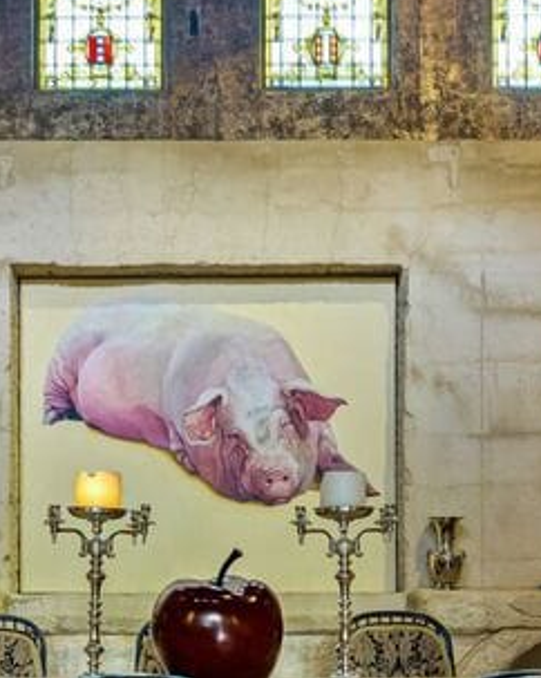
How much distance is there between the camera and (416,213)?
6.27m

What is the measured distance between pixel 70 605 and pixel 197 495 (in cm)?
92

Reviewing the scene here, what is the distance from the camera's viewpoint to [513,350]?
20.5 feet

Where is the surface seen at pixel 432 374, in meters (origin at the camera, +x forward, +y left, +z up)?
(6.19, -0.85, -0.19)

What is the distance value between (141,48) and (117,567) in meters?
2.81

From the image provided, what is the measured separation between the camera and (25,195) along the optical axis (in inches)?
244

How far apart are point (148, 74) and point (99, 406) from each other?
1825mm

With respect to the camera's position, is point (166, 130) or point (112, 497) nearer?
point (112, 497)

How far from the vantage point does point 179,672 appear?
3.23m

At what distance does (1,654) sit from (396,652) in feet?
4.82

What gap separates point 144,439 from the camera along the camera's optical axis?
20.2 feet

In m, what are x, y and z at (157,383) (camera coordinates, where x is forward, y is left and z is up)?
(6.16, 0.60, -0.24)

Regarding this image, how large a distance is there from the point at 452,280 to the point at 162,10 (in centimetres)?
216

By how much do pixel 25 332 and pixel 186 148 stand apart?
130 centimetres

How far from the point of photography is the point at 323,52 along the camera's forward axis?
257 inches

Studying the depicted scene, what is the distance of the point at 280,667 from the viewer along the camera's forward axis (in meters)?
5.68

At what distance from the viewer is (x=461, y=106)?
6.49 metres

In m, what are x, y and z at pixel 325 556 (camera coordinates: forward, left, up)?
(6.15, -0.29, -1.15)

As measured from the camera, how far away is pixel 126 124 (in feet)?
21.0

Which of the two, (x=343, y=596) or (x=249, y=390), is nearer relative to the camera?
(x=343, y=596)
